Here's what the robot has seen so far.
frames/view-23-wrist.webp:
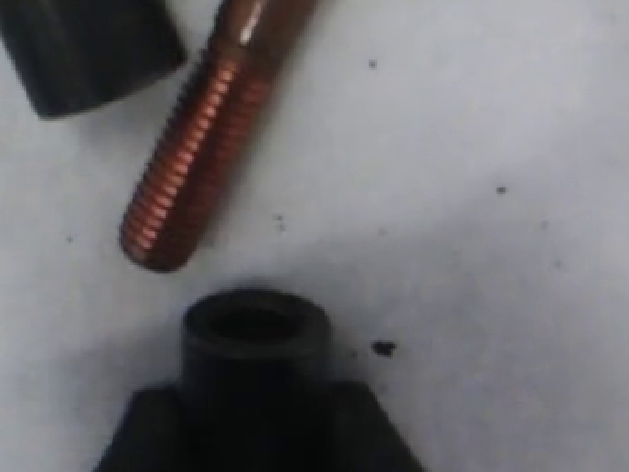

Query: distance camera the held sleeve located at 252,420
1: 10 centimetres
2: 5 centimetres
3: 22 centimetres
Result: 1
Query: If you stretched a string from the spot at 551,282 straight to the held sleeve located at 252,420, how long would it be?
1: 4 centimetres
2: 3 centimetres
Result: 1
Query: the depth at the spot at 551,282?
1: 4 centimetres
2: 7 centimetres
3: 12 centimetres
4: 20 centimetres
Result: 3
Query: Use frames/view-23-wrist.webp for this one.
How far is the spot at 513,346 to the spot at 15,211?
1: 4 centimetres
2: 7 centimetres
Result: 2
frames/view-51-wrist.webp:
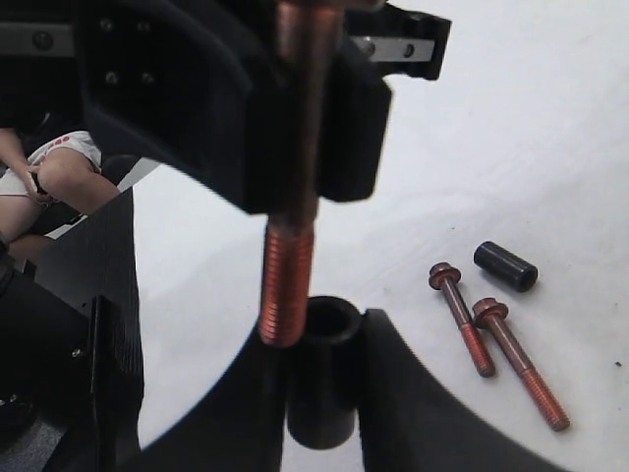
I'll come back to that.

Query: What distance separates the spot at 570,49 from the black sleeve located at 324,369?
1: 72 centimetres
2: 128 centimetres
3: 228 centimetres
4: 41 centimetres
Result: 4
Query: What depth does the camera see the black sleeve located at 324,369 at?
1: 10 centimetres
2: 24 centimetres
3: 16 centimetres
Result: 1
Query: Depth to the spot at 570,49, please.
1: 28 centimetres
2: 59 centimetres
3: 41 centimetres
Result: 3
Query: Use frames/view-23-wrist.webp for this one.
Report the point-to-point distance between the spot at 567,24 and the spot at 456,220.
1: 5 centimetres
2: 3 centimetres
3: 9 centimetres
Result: 2
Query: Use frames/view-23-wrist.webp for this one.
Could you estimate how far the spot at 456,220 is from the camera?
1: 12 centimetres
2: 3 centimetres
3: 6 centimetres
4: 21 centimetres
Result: 1
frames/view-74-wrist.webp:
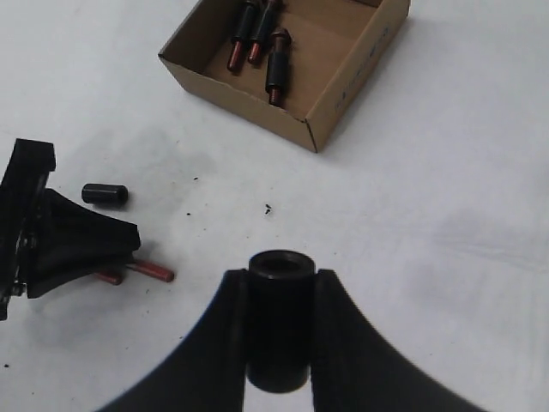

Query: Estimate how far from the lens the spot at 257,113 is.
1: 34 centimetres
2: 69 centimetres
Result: 1
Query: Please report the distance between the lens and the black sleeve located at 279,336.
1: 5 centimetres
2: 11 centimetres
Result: 2
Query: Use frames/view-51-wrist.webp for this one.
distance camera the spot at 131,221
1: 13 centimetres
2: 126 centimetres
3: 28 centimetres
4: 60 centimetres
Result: 4
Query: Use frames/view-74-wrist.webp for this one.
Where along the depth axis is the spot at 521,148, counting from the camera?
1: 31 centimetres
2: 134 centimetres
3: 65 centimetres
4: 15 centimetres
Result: 1
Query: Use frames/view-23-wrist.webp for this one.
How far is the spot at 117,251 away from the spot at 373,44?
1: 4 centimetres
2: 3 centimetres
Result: 1
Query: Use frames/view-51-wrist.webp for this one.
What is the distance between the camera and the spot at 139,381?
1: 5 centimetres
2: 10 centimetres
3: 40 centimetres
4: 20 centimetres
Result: 3
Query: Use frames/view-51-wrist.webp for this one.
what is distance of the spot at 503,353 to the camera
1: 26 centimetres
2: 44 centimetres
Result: 1
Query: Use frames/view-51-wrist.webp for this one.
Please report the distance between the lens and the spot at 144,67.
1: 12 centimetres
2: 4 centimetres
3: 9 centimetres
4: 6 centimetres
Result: 3
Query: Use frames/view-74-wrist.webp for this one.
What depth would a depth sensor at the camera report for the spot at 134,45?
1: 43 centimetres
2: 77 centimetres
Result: 1
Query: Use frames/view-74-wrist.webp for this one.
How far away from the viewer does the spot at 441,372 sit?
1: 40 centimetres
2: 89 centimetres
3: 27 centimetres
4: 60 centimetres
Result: 3
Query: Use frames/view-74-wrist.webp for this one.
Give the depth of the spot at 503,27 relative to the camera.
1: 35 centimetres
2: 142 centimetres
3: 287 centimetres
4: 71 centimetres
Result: 1
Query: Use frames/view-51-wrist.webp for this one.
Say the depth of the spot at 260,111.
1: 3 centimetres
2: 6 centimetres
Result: 2
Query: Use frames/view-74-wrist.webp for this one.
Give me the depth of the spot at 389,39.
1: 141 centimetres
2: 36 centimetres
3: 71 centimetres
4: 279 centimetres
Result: 2
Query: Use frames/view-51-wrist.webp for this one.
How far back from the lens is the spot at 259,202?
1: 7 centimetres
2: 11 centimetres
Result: 1
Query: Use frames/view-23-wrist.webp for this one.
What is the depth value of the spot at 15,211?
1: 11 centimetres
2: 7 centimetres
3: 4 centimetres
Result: 1
